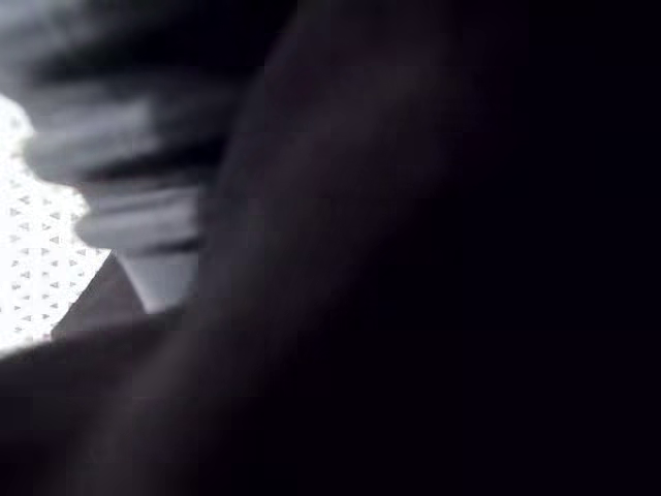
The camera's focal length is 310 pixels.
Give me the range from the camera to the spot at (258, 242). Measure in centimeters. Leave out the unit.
7.1

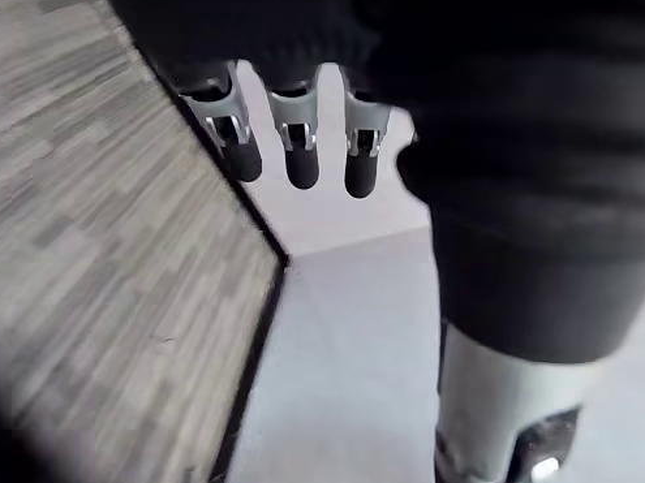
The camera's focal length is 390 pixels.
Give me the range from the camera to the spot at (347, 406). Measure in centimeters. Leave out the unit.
83.2

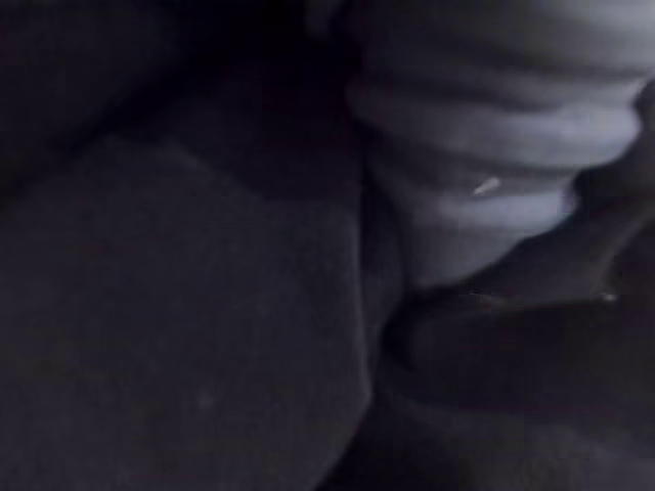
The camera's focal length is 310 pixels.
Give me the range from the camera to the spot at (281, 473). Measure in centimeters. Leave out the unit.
7.2

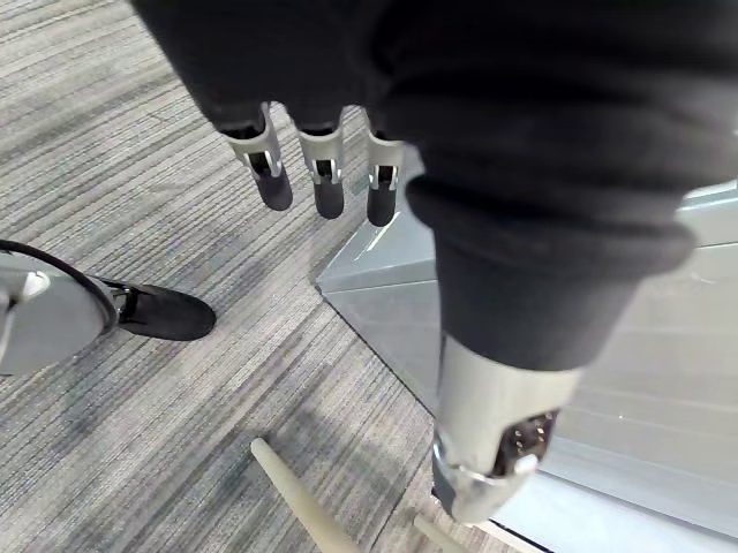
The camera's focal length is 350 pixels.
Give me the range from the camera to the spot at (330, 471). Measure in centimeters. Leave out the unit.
61.0

